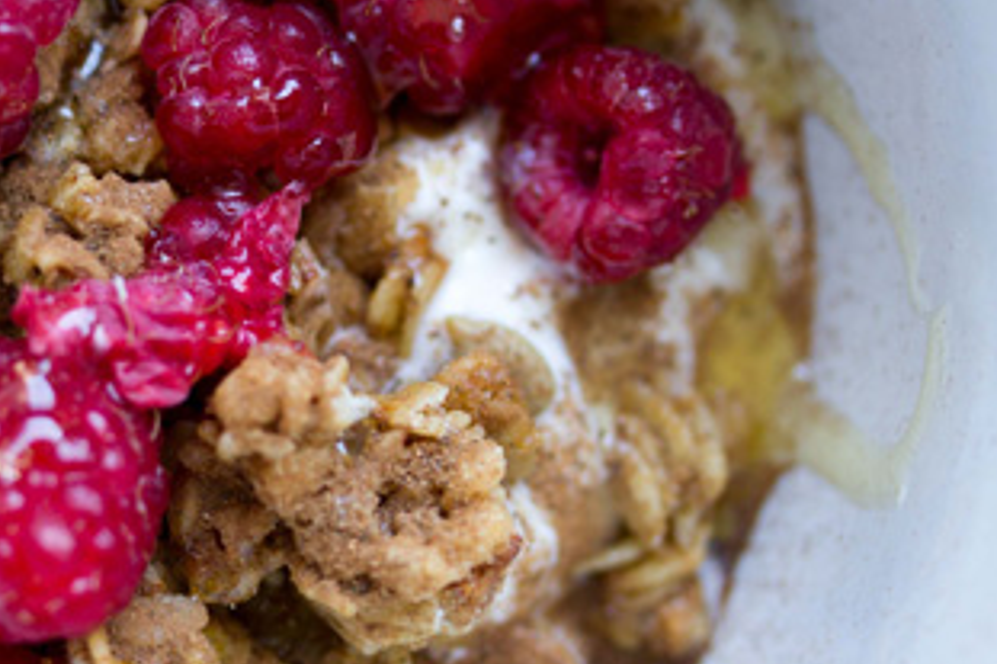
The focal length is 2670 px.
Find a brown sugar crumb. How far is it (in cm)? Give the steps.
Location: (344, 502)
Opposite edges: (184, 444), (508, 566)
Apparent size = √((508 − 184)² + (566 − 444)²) = 346 px
Actual size ≈ 2.5 cm
Depth = focal length × actual size / apparent size = 2670 × 2.5 / 346 = 19.3 cm
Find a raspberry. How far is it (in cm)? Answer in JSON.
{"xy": [24, 495], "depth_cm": 17.9}
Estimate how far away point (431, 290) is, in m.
0.21
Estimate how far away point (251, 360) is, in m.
0.18
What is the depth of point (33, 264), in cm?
19.0
